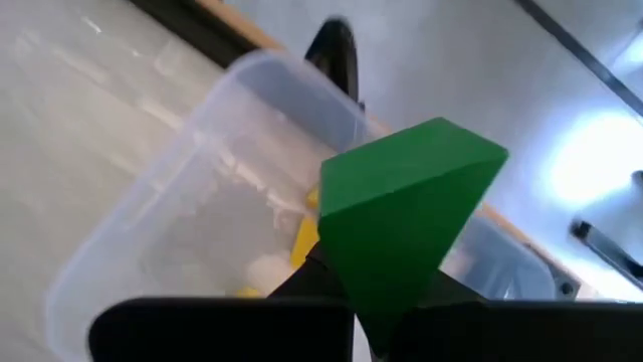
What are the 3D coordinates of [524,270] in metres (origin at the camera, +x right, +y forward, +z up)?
(0.145, 0.228, -0.065)

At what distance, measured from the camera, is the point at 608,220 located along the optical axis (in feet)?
5.011

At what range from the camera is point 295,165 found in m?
0.222

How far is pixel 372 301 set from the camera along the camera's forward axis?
61 mm

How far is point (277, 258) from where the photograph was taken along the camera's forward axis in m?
0.215

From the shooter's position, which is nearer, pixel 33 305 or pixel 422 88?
pixel 33 305

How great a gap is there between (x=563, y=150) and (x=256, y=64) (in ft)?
5.650

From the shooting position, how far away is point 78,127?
19.0 cm

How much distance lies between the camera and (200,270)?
0.202 meters

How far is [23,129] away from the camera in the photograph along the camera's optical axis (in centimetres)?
18.2

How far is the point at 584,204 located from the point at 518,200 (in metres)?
0.375

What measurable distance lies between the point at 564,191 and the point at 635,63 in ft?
2.561

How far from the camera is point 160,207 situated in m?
0.199

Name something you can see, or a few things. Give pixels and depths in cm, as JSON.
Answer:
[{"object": "green block", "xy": [402, 215], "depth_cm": 5.5}]

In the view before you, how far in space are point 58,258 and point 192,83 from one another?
0.128 m

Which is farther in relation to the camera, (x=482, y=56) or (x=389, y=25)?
(x=482, y=56)

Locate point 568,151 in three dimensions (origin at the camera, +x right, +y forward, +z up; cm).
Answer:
(114.6, 148.9, 13.1)

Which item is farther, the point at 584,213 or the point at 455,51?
the point at 584,213
